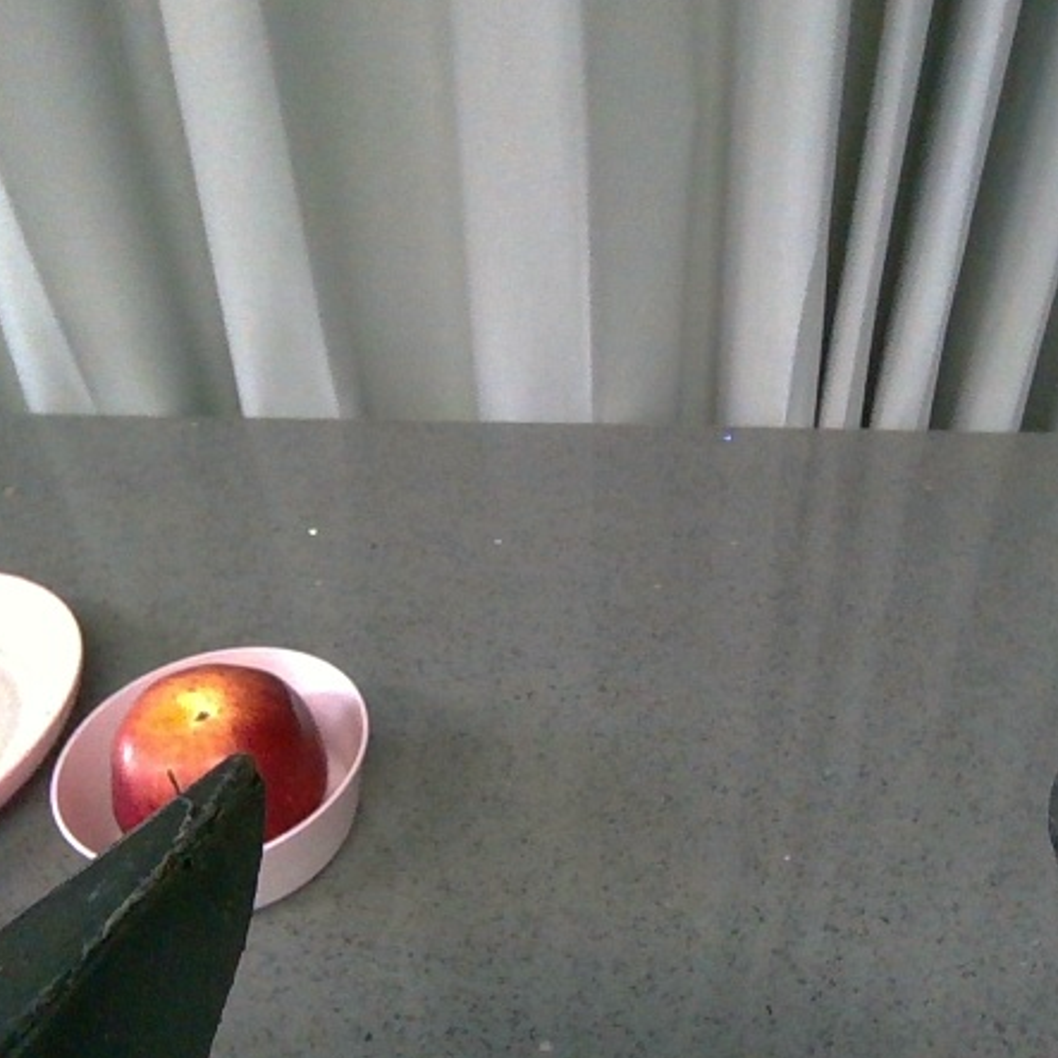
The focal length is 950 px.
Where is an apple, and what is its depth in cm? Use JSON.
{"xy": [204, 712], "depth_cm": 34.4}
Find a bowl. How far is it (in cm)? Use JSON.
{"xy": [299, 853], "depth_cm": 36.0}
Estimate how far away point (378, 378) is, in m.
0.755
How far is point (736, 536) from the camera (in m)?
0.596
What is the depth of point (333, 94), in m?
0.635
